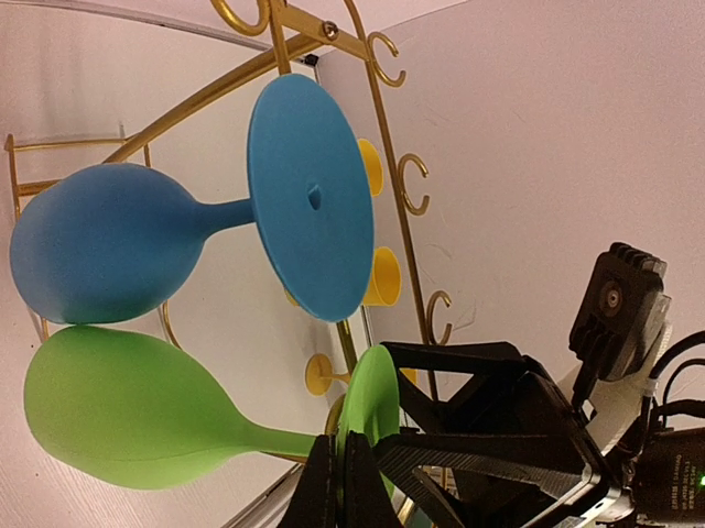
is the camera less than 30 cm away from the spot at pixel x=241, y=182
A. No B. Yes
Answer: A
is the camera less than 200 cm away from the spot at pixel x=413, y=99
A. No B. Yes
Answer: B
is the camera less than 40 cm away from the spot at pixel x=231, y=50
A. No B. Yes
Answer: A
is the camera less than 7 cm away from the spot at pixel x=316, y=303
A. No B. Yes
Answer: A
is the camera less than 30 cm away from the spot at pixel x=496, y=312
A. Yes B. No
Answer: B
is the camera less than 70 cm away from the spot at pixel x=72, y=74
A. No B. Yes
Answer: B
